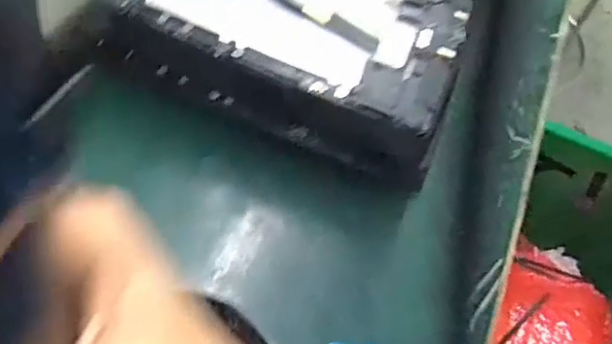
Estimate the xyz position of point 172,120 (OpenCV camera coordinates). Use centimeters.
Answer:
(-8.6, -3.3, 38.6)

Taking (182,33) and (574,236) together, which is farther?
(574,236)

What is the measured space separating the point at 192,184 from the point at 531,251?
465 mm

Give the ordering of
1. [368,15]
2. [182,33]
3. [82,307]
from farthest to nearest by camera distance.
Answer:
1. [368,15]
2. [182,33]
3. [82,307]

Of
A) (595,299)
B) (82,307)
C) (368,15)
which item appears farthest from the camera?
(595,299)

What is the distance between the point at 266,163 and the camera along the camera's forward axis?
0.39 metres

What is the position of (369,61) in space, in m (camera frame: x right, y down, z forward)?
(0.034, -0.064, 0.361)

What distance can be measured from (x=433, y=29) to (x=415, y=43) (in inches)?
0.58

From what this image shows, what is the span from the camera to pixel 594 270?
727mm

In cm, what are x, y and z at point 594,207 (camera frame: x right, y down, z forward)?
(29.2, 3.5, 69.9)

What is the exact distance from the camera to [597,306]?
0.68 m

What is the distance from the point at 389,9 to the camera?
38.0cm

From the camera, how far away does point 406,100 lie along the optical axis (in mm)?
351

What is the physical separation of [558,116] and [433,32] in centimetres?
107.5

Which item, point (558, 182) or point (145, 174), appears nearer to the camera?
point (145, 174)

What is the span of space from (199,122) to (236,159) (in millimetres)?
33

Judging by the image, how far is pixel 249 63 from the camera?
0.34m

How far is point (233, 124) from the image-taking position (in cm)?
38.9

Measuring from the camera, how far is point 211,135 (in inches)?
15.27

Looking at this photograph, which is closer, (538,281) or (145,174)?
(145,174)

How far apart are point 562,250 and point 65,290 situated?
2.188ft

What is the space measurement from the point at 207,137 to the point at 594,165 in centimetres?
45.2

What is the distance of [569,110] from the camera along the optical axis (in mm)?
1335
